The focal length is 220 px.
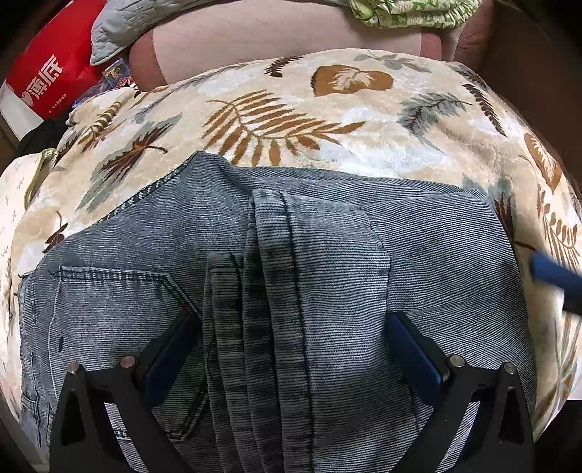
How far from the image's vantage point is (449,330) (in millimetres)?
93

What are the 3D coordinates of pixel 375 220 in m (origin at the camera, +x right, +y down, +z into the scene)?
(0.050, -0.017, 0.122)

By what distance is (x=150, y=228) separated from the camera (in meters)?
0.13

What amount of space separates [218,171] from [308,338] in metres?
0.12

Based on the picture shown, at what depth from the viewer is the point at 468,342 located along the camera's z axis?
0.09m

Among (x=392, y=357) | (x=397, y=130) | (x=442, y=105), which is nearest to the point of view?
(x=392, y=357)

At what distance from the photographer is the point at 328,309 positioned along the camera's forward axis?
9.6 cm

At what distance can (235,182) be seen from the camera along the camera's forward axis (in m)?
0.14

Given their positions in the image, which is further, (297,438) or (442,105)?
(442,105)

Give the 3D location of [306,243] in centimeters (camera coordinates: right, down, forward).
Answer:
(0.7, -0.3, 9.7)

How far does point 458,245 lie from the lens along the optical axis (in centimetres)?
10.8

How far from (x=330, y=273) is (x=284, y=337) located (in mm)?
35

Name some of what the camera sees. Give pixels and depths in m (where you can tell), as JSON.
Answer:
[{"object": "jeans", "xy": [291, 291], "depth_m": 0.093}, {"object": "folded pants", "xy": [327, 254], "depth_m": 0.097}, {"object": "red bag", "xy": [51, 76]}, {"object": "leaf-print blanket", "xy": [291, 109], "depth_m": 0.203}, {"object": "leaf-patterned blanket", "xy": [276, 120], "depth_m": 0.195}]

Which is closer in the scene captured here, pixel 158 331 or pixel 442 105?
pixel 158 331

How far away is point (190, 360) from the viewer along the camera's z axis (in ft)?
0.31

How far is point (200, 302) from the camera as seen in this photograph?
4.34 inches

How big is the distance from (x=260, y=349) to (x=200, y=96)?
1.058ft
